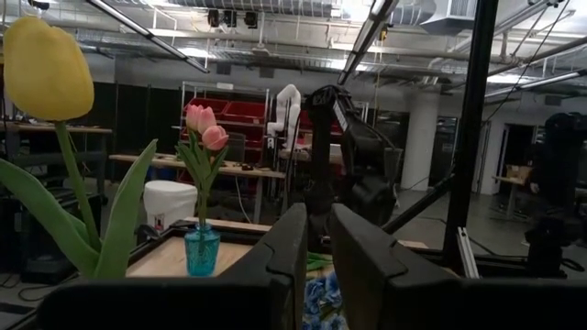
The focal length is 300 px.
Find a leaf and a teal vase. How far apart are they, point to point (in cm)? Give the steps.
Leaf: at (125, 233), depth ≈ 22.8 cm
Teal vase: at (203, 238), depth ≈ 58.4 cm
Gap across the image ≈ 10.3 cm
Depth gap = 58.4 − 22.8 = 35.6 cm
Distance = √(gap across the image² + depth gap²) = √(10.3² + 35.6²) = 37.1 cm
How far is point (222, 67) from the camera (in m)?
4.69
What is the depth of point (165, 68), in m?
4.66
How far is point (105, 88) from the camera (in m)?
4.41
